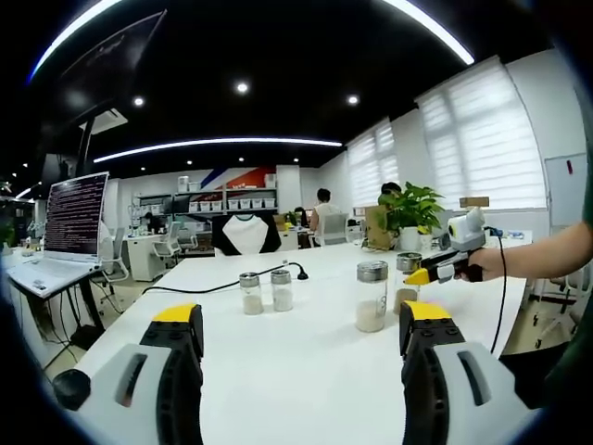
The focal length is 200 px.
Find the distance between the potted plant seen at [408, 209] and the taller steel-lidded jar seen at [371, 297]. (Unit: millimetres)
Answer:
712
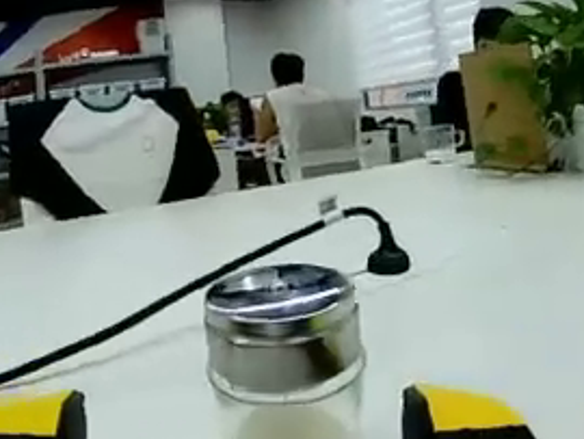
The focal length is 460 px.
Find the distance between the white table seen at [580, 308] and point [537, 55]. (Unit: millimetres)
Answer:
639
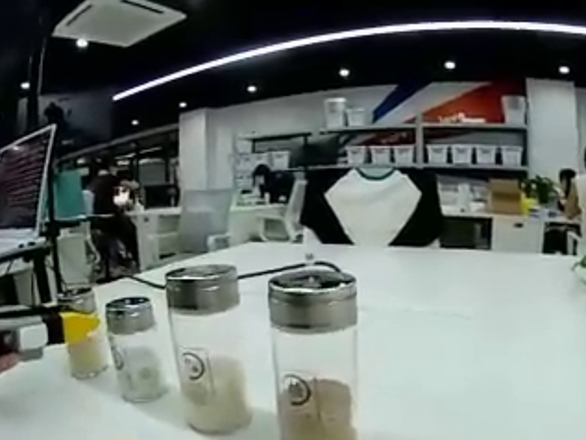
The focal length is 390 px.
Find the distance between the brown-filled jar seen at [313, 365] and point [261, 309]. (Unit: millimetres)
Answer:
371
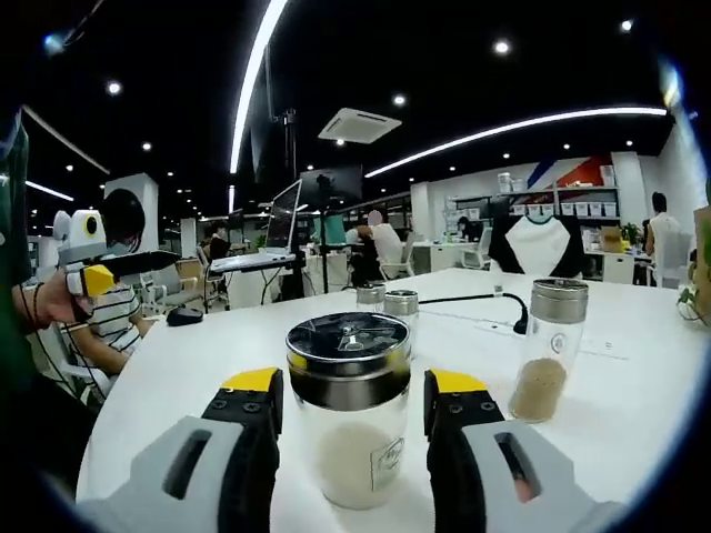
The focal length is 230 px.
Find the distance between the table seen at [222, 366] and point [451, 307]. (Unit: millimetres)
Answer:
462
